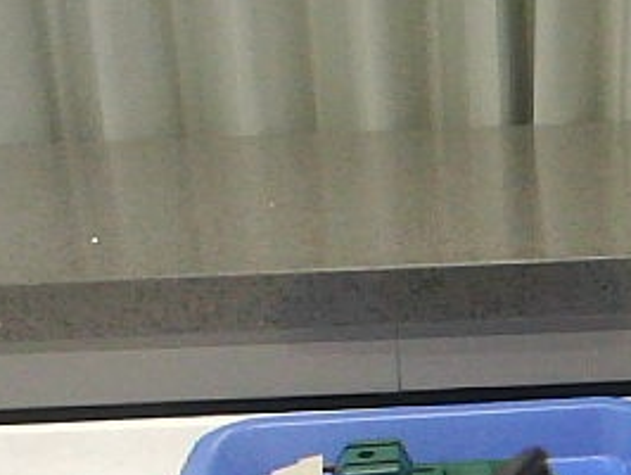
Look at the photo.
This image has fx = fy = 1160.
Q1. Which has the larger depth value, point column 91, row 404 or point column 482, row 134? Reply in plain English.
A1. I'd go with point column 482, row 134.

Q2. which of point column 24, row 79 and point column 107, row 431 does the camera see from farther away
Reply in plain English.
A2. Point column 24, row 79.

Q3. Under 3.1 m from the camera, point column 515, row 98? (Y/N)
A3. Y.

